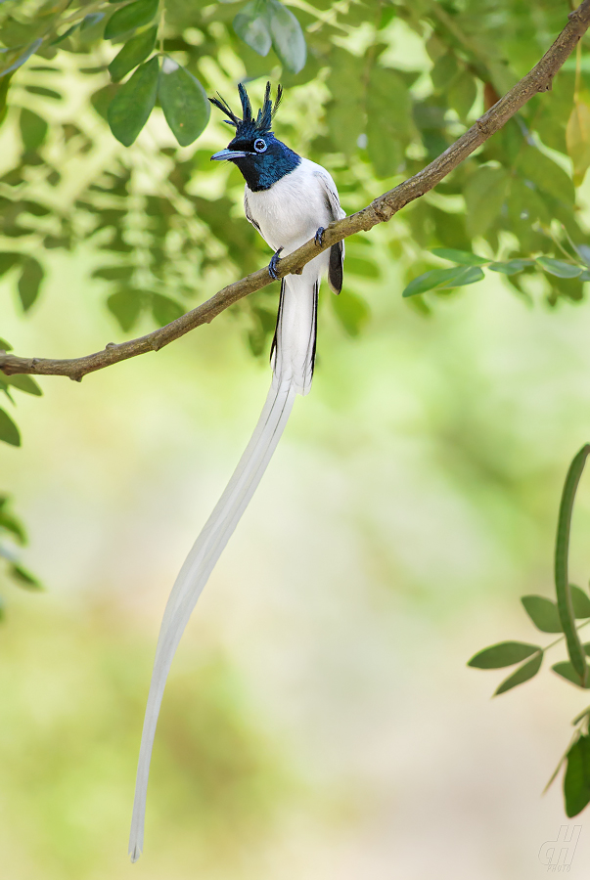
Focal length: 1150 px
I'd like the distance from the camera to the green leaf at <134, 103>.
26.7 in.

What's the distance to the bird at <294, 352> from the camera position?
27.2 in.

please estimate depth for the spot at pixel <300, 314>
27.3 in.

Between the spot at pixel <183, 100> and the spot at pixel <332, 26>, what's closest to the camera?
The spot at pixel <183, 100>.

Distance of the spot at pixel <512, 193> from the lens?
32.5 in.

Could you work out the distance between the spot at pixel <300, 314> and the spot at pixel <332, 26>?
9.4 in.

Measure the green leaf at <134, 103> to the spot at pixel <183, 100>, straight line.
1.1 in.

